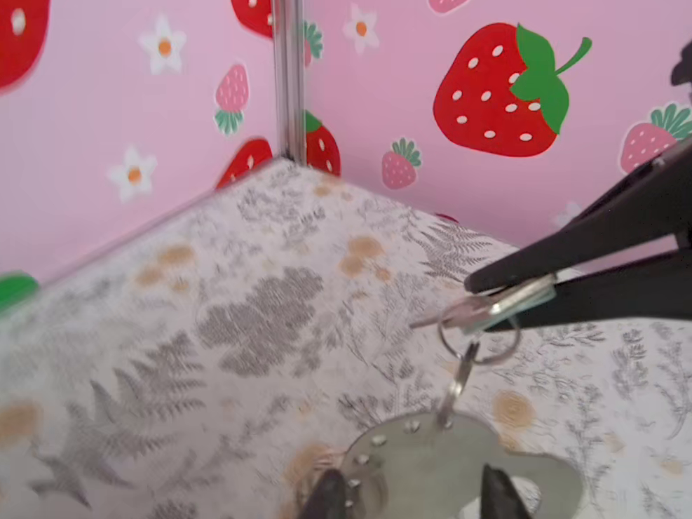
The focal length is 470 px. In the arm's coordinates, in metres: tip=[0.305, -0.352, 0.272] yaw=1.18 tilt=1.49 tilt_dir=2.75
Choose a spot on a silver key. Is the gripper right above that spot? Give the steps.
Silver key: pixel (524, 296)
Going straight down, the gripper lands: below the picture
Error right in the picture ≈ 0.025 m
Error up in the picture ≈ 0.030 m
Picture right, in the arm's axes = (cos(yaw), sin(yaw)) = (cos(1.18), sin(1.18)) = (0.381, 0.925)
Picture up, in the arm's axes = (-sin(yaw), cos(yaw)) = (-0.925, 0.381)
Move = error right · picture right + error up · picture up = 0.025 · (0.381, 0.925) + 0.030 · (-0.925, 0.381) = (-0.018, 0.035) m
Target = tip + move = (0.305, -0.352) + (-0.018, 0.035) = (0.287, -0.317) m
Distance to move = √((-0.018)² + 0.035²) = 0.039 m
Lined up (within 0.02 m)? 0.039 ≥ 0.02, so no
